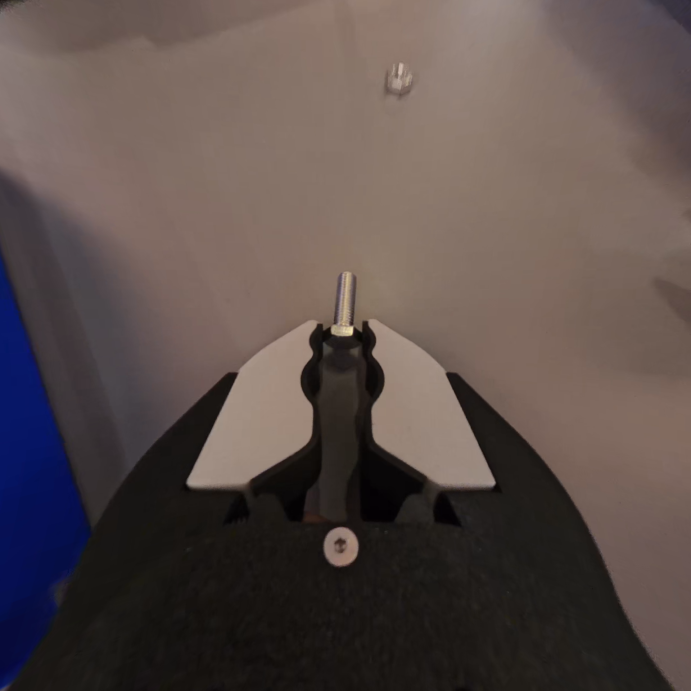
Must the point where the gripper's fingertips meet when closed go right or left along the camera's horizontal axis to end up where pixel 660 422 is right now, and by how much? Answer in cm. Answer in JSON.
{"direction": "right", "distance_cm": 15.9}

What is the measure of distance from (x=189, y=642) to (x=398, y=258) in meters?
0.166

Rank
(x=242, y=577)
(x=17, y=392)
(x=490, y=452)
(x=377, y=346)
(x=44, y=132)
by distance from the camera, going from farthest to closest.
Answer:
(x=44, y=132) → (x=17, y=392) → (x=377, y=346) → (x=490, y=452) → (x=242, y=577)

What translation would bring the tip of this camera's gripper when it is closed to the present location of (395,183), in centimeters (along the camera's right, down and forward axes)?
(3.3, -9.2, 3.7)

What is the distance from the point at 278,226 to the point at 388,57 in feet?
0.510

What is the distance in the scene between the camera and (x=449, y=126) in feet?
0.628

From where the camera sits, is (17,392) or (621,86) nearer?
(17,392)

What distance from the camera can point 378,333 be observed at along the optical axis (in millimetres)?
115

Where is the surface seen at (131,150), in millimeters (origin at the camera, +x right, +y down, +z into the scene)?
(-138, -126, 187)

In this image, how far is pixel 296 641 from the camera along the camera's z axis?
4.0 cm

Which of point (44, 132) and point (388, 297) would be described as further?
point (44, 132)

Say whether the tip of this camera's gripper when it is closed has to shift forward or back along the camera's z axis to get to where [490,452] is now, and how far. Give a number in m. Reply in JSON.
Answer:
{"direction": "back", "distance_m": 0.074}

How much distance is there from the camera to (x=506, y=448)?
0.070 metres

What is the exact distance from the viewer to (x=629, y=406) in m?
0.147

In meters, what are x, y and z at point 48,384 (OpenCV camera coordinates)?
(-0.154, 0.020, 0.150)

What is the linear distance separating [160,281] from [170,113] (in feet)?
0.405

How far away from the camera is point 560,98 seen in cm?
19.7

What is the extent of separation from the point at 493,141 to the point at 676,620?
10.31 inches

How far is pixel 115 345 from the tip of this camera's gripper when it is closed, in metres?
0.123

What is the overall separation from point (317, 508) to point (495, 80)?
0.293 m

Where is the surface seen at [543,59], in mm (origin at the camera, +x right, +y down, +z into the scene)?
(141, -203, 206)

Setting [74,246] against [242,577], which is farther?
[74,246]

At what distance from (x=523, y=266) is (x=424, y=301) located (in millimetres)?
62

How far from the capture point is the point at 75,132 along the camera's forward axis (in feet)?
0.623

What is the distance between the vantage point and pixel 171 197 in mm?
178

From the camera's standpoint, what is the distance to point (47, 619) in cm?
10.0

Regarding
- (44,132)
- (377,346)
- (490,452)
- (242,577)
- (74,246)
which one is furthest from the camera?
(44,132)
